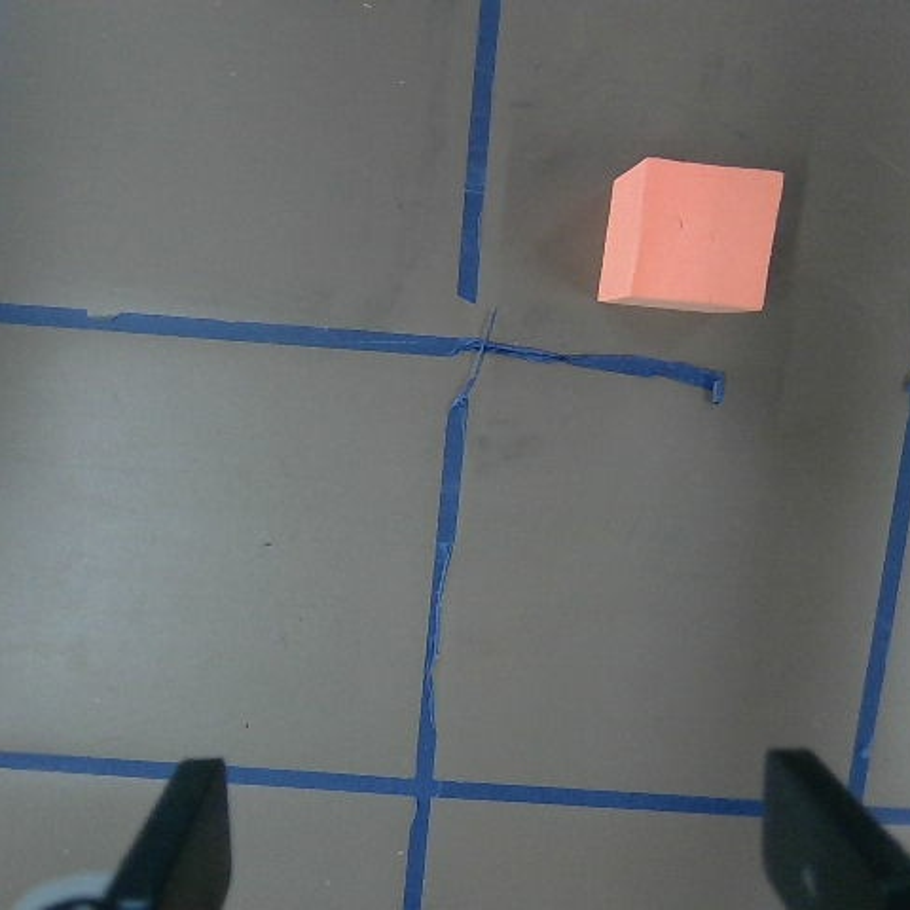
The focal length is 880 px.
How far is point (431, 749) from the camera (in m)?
0.477
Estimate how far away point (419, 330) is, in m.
0.445
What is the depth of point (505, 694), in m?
0.474
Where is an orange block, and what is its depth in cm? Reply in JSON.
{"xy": [692, 226], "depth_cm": 38.0}
